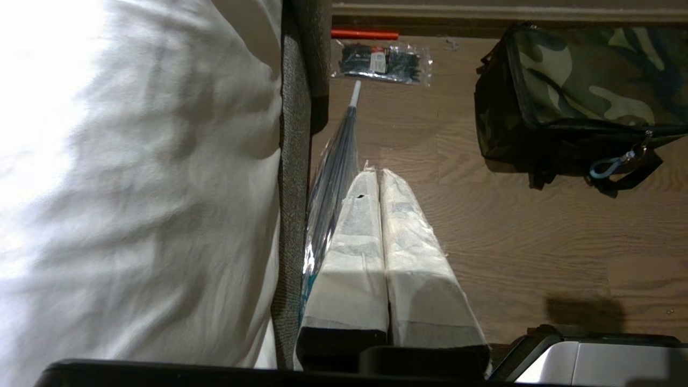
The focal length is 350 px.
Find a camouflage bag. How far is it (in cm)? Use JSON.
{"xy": [581, 87], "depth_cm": 57.0}
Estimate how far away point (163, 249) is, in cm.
14.9
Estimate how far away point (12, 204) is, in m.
0.111
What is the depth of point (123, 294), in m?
0.131
